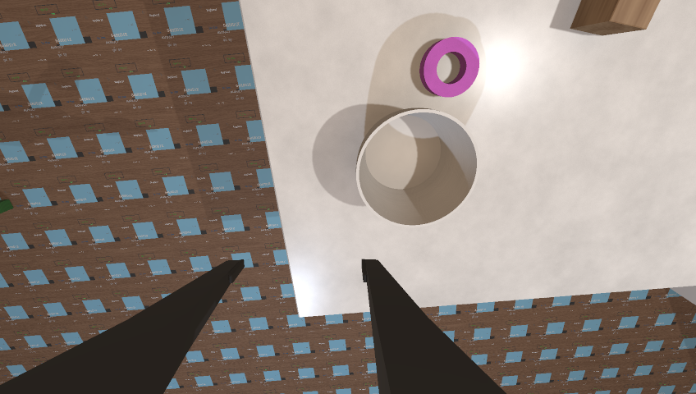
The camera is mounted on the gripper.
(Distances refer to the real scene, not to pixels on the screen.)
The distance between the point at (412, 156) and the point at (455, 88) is 9.0 centimeters.
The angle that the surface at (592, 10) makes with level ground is 90°.
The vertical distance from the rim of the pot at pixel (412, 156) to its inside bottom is 7.7 centimeters.
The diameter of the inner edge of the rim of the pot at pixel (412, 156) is 11.8 centimeters.
